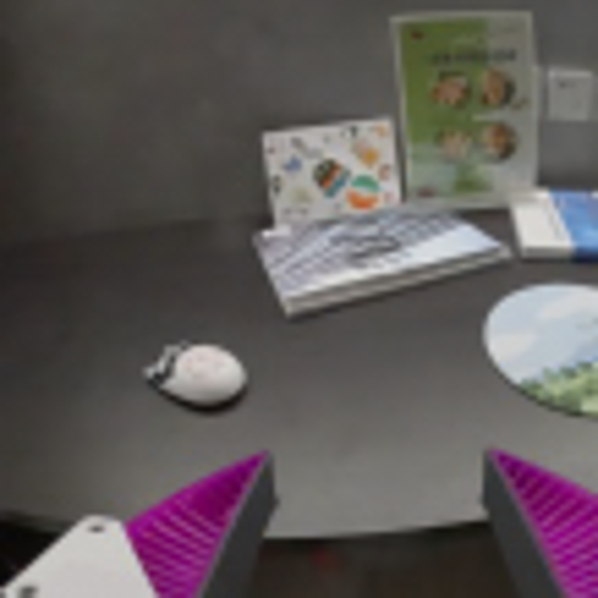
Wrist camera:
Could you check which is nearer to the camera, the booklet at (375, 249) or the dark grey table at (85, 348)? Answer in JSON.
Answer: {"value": "dark grey table"}
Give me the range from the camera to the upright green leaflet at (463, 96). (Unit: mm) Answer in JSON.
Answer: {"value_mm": 637}
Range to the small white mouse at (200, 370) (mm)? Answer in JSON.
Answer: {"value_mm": 429}
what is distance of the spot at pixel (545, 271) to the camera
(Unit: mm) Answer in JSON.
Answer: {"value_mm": 560}
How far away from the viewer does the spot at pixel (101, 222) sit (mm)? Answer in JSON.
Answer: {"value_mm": 855}
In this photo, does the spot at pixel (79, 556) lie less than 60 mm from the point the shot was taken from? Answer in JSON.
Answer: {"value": false}
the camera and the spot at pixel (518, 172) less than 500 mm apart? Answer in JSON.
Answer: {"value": false}
